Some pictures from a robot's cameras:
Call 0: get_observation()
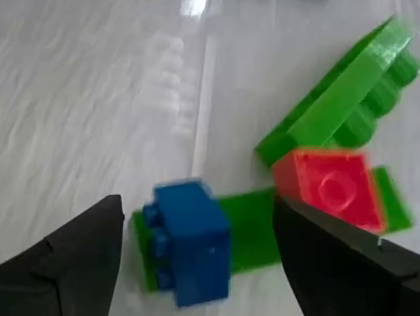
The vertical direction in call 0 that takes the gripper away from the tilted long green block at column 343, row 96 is down.
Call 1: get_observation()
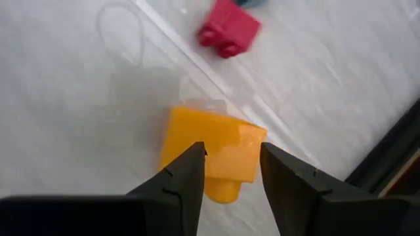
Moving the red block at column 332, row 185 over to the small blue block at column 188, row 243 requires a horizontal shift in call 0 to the left.
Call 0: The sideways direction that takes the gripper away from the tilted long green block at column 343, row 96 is left.
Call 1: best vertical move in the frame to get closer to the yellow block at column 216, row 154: down
